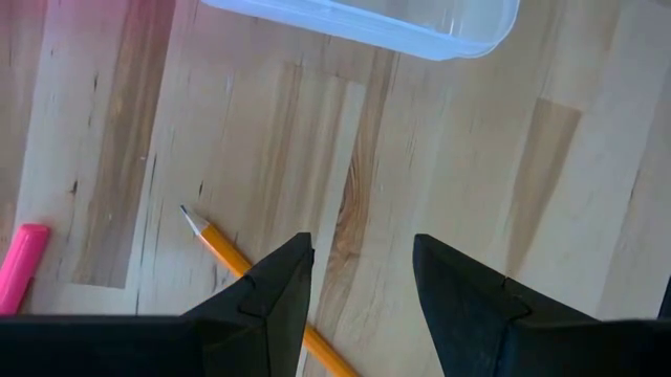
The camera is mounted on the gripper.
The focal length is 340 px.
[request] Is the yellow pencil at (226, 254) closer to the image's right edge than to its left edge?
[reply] no
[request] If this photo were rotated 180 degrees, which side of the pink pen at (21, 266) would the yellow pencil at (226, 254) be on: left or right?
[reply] left
